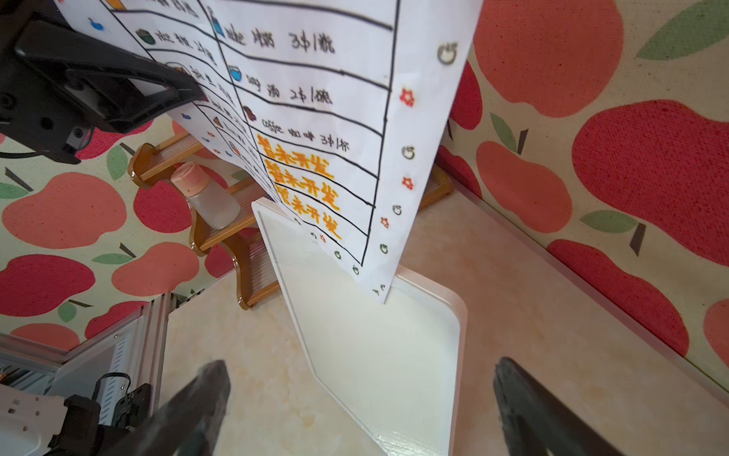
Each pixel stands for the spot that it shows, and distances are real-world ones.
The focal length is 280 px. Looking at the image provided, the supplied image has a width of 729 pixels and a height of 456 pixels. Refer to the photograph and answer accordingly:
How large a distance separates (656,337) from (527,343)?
0.15 m

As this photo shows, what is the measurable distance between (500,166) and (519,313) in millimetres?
225

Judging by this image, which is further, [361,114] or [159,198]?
[159,198]

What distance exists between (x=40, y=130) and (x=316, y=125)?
0.15 m

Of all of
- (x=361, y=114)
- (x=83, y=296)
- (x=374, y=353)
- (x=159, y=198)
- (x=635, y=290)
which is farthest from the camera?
(x=83, y=296)

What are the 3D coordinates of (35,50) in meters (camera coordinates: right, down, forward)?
(-0.151, -0.075, 0.120)

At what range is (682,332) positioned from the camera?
33.5cm

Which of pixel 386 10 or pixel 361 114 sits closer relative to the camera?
pixel 386 10

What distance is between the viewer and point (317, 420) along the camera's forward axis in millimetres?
416

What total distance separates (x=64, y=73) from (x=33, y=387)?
907mm

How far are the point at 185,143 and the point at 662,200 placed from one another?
657 mm

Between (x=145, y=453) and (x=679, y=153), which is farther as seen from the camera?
(x=679, y=153)

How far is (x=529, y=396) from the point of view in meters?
0.08

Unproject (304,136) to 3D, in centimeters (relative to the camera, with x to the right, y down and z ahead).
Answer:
(-3.0, -4.3, 13.6)

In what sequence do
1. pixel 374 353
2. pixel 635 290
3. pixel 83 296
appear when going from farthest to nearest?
pixel 83 296
pixel 635 290
pixel 374 353

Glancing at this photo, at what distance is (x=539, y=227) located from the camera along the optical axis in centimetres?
46.2

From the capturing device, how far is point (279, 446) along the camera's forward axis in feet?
1.35

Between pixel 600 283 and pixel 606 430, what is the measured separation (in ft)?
0.58

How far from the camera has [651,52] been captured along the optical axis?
234mm

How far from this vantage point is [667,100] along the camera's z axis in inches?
9.49

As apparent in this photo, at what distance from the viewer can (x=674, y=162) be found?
25.9cm

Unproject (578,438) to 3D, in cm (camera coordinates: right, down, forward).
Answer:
(4.9, 4.5, 6.6)

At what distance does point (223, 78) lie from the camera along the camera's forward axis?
134 mm
